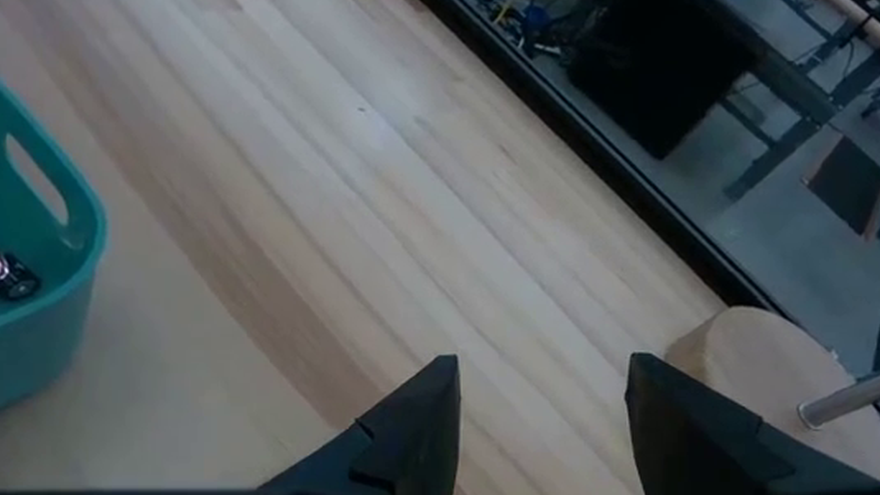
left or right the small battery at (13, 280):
left
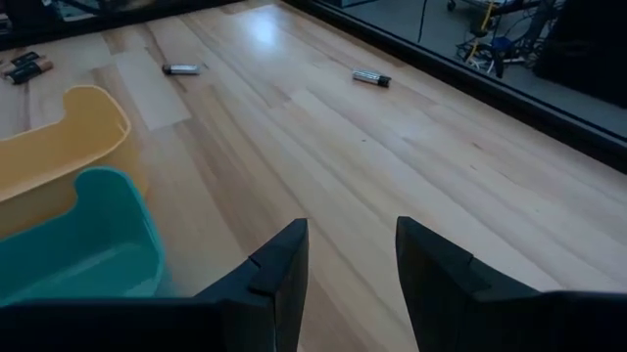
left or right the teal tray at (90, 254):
left
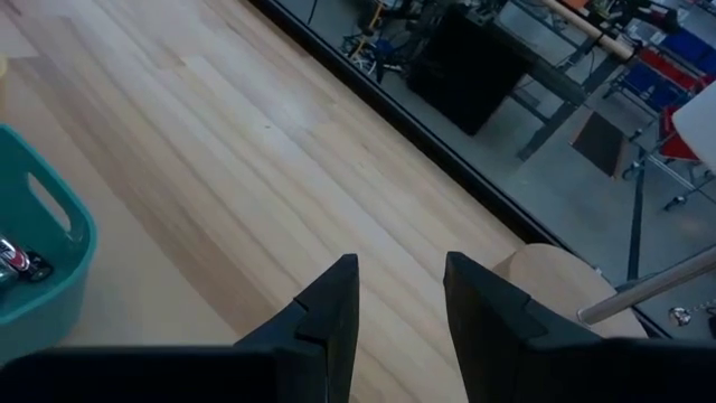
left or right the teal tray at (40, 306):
left
